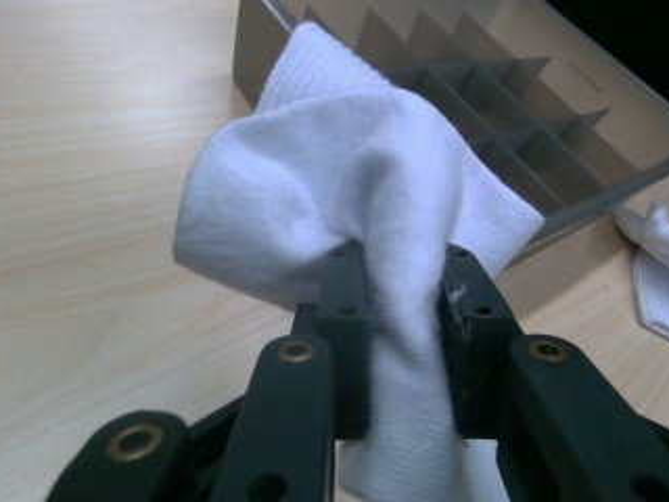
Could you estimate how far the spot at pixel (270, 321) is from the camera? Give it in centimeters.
Approx. 21.8 centimeters.

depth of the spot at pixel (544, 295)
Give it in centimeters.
Approx. 28.9 centimeters.

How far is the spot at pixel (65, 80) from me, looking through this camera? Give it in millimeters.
Approx. 266 millimeters.

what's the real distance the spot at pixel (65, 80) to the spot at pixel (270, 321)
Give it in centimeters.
Approx. 18.7 centimeters.

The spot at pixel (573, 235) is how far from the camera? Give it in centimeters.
Approx. 33.9 centimeters.

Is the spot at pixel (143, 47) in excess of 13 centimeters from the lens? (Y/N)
Y.

